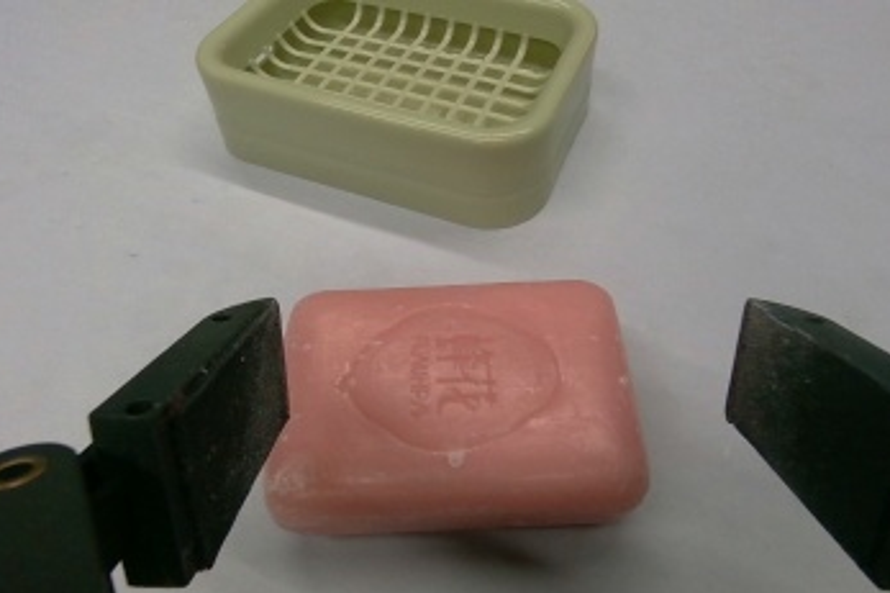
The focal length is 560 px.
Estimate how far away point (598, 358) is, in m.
0.122
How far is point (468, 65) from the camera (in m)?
0.202
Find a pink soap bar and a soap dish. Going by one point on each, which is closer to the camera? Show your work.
Pink soap bar: pixel (462, 427), depth ≈ 11.3 cm
Soap dish: pixel (403, 124), depth ≈ 15.8 cm
Comparison: 11.3 < 15.8
Closer: pink soap bar
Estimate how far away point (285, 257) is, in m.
0.173
